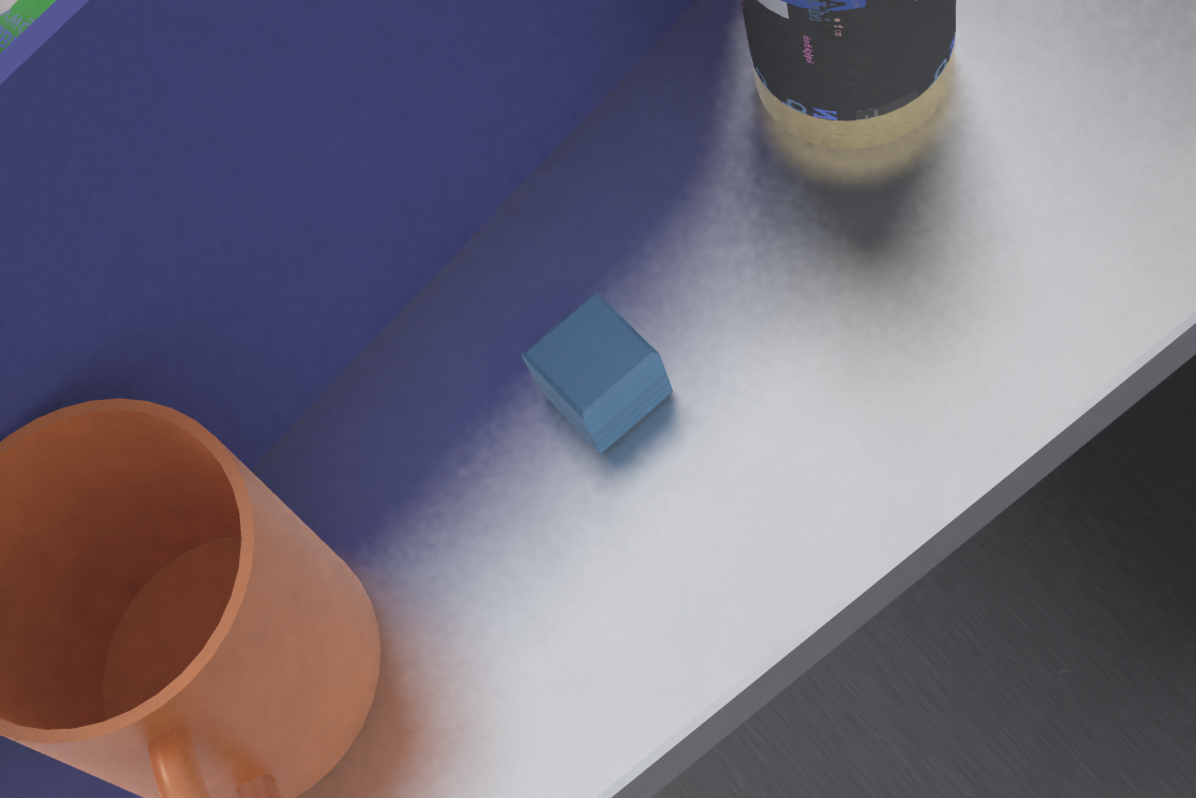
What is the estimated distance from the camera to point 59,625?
43.5 centimetres

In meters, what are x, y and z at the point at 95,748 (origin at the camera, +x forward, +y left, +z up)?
(0.362, 0.110, -0.076)

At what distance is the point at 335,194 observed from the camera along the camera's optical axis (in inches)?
17.14

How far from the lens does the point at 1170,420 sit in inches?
47.00

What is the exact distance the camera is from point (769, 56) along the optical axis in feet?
1.514

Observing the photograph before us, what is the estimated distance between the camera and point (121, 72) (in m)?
0.354

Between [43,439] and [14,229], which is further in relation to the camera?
[43,439]

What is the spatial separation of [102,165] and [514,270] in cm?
15.1

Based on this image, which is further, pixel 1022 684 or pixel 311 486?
pixel 1022 684

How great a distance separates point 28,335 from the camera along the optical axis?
379mm

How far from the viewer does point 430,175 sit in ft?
1.519

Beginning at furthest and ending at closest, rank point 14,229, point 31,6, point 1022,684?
point 1022,684 → point 31,6 → point 14,229

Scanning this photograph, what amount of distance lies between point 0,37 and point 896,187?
25.2cm

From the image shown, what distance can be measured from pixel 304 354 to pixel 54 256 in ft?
0.346

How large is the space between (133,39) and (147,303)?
0.075m

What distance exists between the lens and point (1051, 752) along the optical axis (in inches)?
43.93

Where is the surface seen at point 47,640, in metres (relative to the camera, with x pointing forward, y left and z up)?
(0.429, 0.143, -0.063)

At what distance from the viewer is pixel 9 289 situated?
36.6cm

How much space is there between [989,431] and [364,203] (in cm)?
17.8

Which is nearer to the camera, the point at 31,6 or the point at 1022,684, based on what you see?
the point at 31,6

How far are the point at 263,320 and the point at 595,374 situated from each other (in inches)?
3.55

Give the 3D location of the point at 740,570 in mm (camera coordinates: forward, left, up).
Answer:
(439, -38, -45)

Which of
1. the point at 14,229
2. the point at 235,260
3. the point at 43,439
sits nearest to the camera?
the point at 14,229
